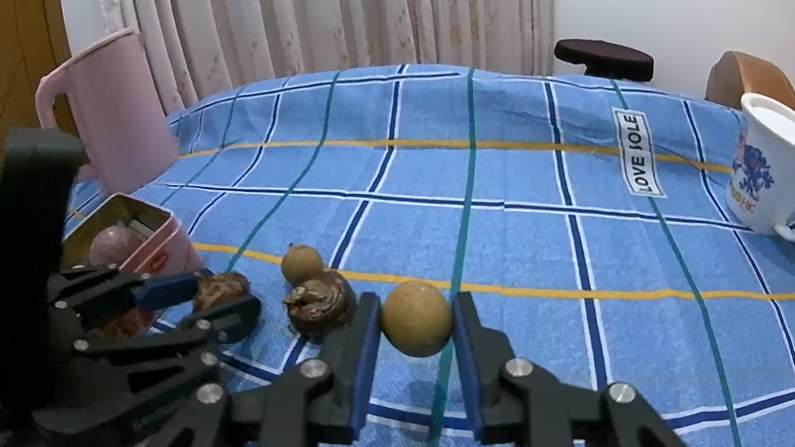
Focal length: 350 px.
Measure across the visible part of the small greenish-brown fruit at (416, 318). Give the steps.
Physical size ≈ 2.6 cm
Edges: (416, 280), (416, 356)
Size in the image = 356 − 280 = 76 px
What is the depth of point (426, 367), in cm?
15.3
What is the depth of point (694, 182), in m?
0.240
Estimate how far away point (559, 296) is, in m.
0.174
